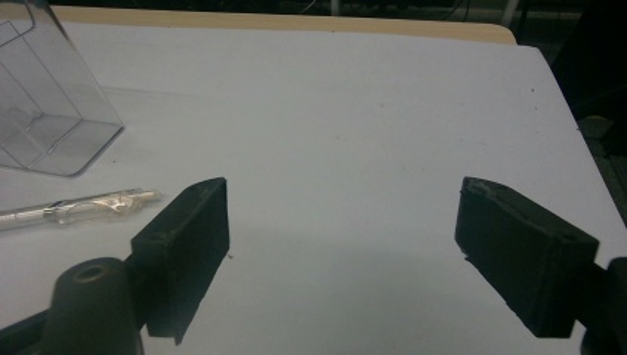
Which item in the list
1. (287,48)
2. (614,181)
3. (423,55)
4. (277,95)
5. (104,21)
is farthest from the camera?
(614,181)

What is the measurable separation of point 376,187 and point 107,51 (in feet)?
1.102

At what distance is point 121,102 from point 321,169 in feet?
0.636

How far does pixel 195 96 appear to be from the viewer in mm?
277

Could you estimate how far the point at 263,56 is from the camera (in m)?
0.315

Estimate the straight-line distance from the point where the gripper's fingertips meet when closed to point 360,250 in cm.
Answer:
7.1

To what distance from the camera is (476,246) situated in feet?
0.287

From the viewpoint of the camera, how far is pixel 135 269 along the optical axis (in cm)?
6.3

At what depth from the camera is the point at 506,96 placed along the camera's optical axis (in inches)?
9.97

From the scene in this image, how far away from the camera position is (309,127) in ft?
0.792

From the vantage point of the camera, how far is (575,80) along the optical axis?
967mm

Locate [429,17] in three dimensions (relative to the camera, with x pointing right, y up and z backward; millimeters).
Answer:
(616, 845, -1688)

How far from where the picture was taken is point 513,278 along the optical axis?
7.5 centimetres

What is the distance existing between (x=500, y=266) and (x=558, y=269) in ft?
0.054

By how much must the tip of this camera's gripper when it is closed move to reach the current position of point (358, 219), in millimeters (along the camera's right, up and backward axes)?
(18, -18, -74)

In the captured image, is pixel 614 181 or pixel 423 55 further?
pixel 614 181

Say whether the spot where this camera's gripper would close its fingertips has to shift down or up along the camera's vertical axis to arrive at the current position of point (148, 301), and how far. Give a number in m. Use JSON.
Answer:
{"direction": "down", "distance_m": 0.019}

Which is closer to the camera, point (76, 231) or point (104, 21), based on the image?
point (76, 231)

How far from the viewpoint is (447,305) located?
15.2cm

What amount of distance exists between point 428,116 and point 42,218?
0.267 meters

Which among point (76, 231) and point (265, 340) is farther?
point (76, 231)

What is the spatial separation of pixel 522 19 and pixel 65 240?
1748mm

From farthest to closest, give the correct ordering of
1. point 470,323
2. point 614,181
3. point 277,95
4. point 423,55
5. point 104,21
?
point 614,181 > point 104,21 > point 423,55 > point 277,95 > point 470,323

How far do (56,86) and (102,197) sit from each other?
98 millimetres

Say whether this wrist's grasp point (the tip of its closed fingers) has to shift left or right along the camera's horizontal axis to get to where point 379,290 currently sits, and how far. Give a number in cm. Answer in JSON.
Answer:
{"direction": "right", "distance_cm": 2.4}

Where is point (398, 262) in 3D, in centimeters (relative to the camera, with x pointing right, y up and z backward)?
(4.5, -4.5, -16.7)

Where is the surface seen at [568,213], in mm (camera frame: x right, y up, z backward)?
(145, -21, -180)
